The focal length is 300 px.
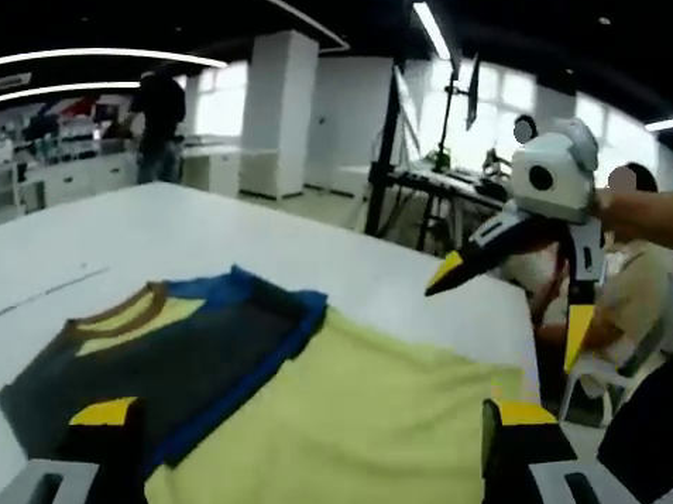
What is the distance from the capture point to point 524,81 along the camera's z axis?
3.355m

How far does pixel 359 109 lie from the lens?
4647 millimetres

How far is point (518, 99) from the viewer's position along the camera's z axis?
3495mm

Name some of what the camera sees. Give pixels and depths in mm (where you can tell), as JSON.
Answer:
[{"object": "seated person", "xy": [638, 270]}, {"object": "black stand", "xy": [384, 157], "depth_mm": 781}, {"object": "brown collar", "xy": [123, 315], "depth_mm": 258}]

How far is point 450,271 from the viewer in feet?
0.869

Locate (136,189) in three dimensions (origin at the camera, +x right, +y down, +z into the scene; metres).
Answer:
(-0.665, -0.225, 0.831)

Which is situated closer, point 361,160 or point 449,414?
point 449,414

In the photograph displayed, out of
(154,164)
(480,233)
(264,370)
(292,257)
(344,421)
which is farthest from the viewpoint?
(154,164)

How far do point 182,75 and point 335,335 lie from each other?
23.002ft

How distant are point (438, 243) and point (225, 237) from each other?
187.9 cm

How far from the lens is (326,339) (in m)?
0.294

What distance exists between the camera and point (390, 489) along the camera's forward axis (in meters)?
0.149

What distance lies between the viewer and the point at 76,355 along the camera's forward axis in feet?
0.600

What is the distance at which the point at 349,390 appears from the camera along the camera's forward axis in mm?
234

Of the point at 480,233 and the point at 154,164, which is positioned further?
the point at 154,164

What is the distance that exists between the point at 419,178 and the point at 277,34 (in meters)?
4.559

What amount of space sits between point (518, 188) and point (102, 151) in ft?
15.486

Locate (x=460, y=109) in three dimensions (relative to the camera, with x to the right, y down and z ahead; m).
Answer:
(1.903, -2.175, 3.911)
